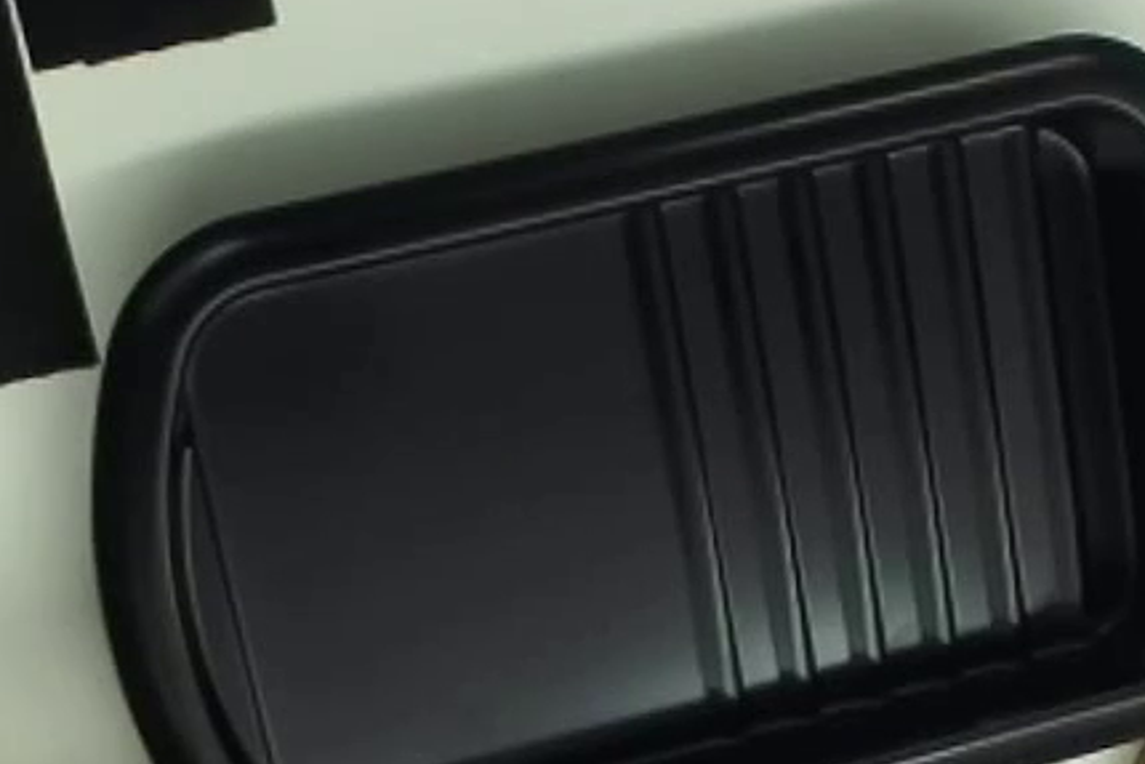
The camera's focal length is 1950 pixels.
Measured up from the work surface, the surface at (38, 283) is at zero centimetres.
